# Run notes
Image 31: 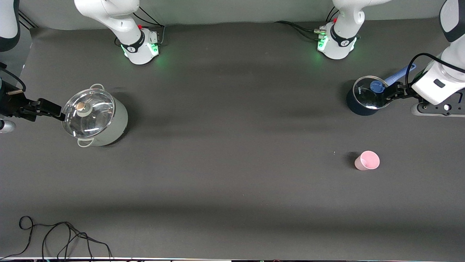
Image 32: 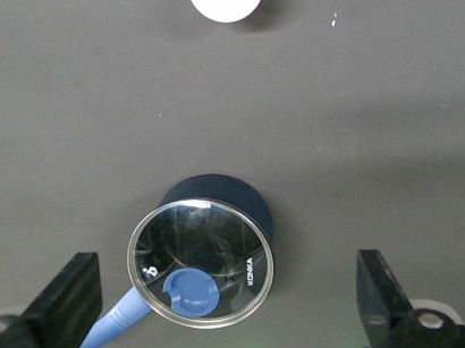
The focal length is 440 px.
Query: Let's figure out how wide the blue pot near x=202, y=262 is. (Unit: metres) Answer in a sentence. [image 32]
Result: The blue pot near x=202, y=262 is roughly 0.163 metres across.
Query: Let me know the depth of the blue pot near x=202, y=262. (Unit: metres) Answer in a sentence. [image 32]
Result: The blue pot near x=202, y=262 appears at a camera distance of 0.494 metres.
